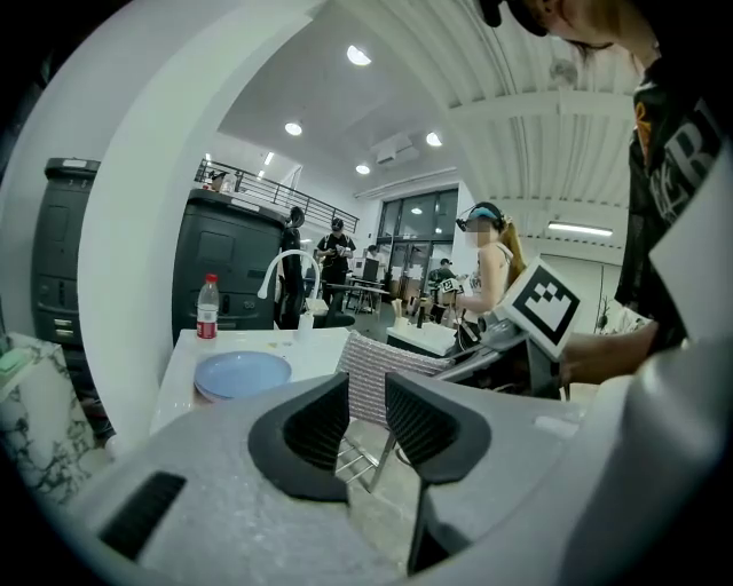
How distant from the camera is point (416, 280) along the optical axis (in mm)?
6217

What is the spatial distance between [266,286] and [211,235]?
42.5cm

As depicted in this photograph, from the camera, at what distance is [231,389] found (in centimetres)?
31.8

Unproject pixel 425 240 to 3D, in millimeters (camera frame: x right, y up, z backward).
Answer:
(2248, 1870, -6263)

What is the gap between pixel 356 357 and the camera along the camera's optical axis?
168 mm

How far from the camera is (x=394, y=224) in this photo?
23.626 feet

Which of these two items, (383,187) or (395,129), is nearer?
(395,129)

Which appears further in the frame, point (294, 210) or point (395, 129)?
point (395, 129)

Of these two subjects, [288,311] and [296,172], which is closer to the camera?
[288,311]

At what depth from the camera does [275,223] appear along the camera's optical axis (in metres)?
0.82

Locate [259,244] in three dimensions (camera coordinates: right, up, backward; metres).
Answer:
(-0.536, 0.228, -0.771)

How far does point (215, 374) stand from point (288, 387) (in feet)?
1.52

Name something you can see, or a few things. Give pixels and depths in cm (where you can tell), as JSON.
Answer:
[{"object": "scrubber", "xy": [384, 369]}, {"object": "plate", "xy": [239, 373], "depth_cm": 38.7}]

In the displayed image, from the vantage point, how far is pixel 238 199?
0.59 m

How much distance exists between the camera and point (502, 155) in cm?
153.3

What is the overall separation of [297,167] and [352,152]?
219.5 cm

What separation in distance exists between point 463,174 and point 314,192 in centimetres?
581.6

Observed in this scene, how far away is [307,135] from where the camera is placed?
13.679 feet
